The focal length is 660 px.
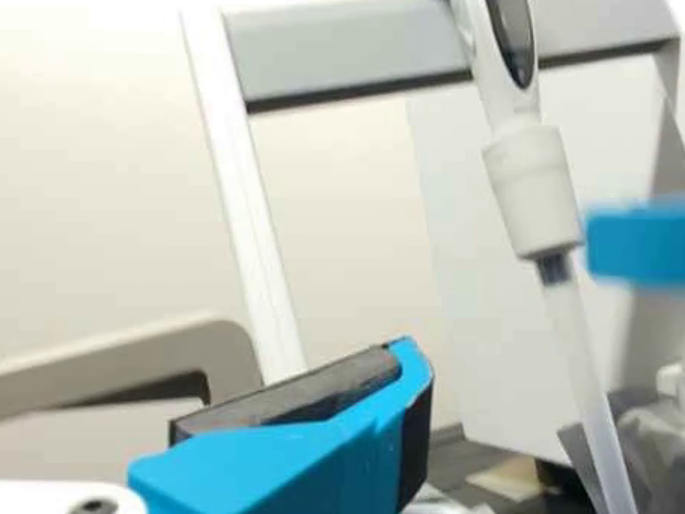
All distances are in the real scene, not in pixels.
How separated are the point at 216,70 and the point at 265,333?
13.4cm

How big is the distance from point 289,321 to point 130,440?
0.625 metres

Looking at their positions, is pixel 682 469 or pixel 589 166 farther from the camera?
pixel 589 166

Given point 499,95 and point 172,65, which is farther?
point 172,65

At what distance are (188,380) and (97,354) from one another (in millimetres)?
38

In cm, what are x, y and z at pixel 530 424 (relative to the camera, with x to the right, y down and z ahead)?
(16.4, 14.6, 57.5)

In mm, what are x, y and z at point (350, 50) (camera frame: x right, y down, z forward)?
(4, -105, 337)

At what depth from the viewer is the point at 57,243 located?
2.585ft

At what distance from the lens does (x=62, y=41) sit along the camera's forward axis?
2.633ft

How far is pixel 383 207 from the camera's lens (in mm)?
906

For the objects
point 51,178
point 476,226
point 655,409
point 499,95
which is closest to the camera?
point 499,95

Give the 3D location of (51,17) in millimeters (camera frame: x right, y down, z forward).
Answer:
(-350, -289, 802)

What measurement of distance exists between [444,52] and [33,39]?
2.077 feet

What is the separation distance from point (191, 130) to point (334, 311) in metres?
0.299

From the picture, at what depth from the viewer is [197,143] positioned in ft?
2.739

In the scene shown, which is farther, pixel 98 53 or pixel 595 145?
pixel 98 53

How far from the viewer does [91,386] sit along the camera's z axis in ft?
0.815

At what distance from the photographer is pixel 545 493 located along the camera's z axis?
604 mm

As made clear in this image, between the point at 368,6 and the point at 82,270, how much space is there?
0.575 meters

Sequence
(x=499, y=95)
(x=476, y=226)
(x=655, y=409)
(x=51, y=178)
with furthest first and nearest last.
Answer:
(x=51, y=178)
(x=476, y=226)
(x=655, y=409)
(x=499, y=95)

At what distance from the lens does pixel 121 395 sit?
0.261m

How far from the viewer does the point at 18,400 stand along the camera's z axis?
242 millimetres

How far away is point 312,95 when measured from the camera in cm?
33.2
